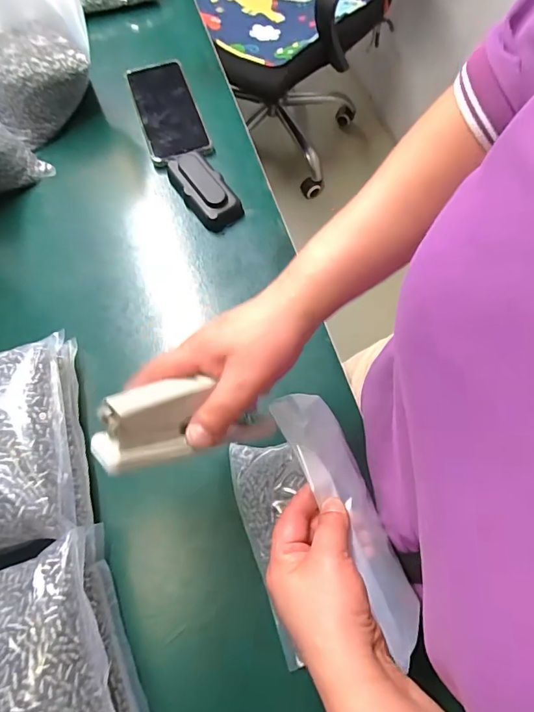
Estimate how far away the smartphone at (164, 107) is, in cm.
58.2
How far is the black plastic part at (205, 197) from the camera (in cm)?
53.5
